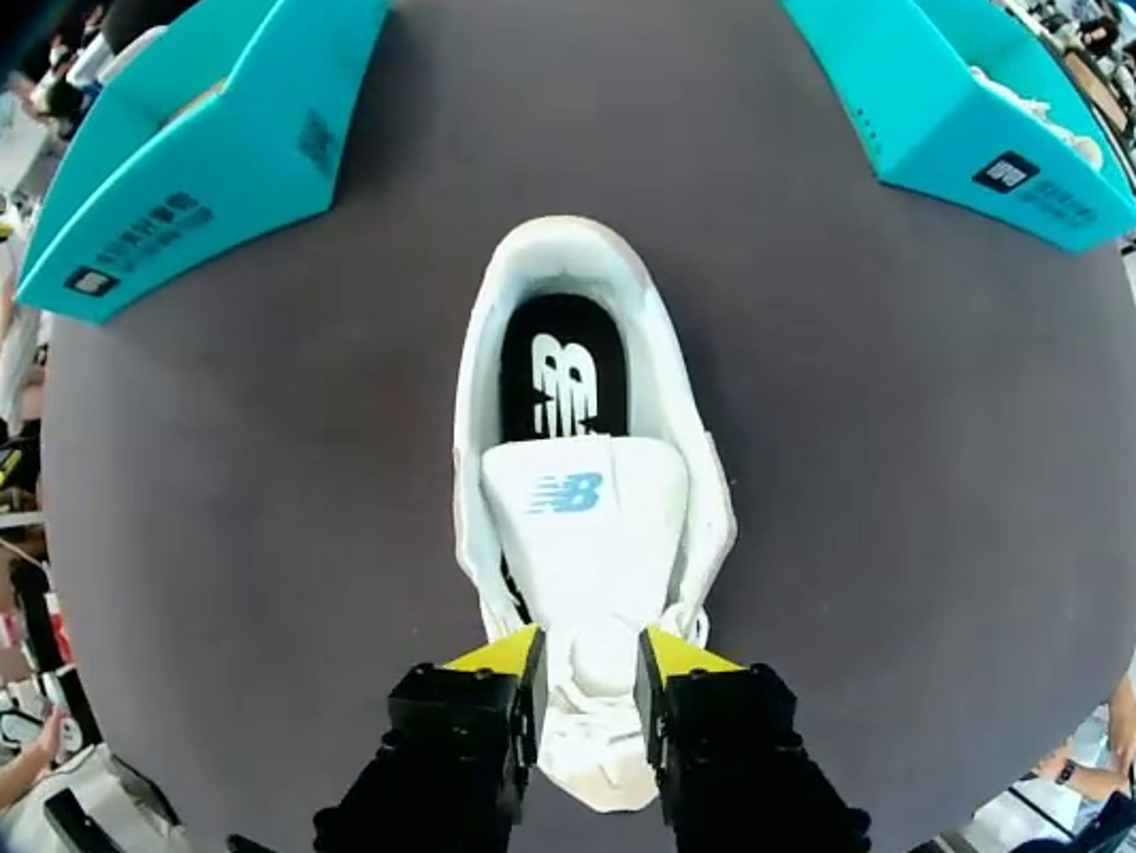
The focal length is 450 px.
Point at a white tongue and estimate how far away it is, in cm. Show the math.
Position in the image: (589, 508)
Opposite edges: (510, 565), (672, 565)
Apparent size = 672 - 510 = 162 px
Physical size: about 5.8 cm
Depth = focal length * physical size / apparent size = 450 * 5.8 / 162 = 16.1 cm
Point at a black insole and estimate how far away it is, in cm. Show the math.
Position in the image: (565, 376)
Opposite edges: (502, 370), (625, 362)
Apparent size = sqrt((625 - 502)^2 + (370 - 362)^2) = 123 px
Physical size: about 4.8 cm
Depth = focal length * physical size / apparent size = 450 * 4.8 / 123 = 17.6 cm
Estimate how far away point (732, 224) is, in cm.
24.6
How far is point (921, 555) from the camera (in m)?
0.247
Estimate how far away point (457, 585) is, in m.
0.244
